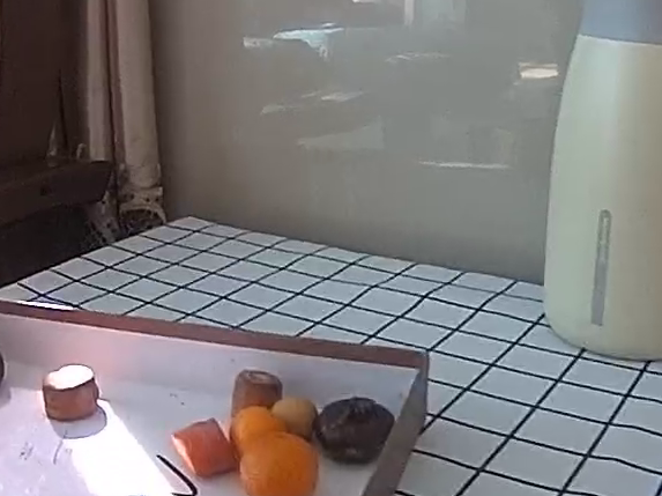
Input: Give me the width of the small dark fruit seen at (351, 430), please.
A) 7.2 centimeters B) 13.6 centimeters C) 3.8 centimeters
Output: C) 3.8 centimeters
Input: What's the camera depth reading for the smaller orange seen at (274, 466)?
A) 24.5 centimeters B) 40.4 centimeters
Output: B) 40.4 centimeters
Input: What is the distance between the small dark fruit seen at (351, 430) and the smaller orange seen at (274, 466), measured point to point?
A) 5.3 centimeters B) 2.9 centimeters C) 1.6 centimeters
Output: A) 5.3 centimeters
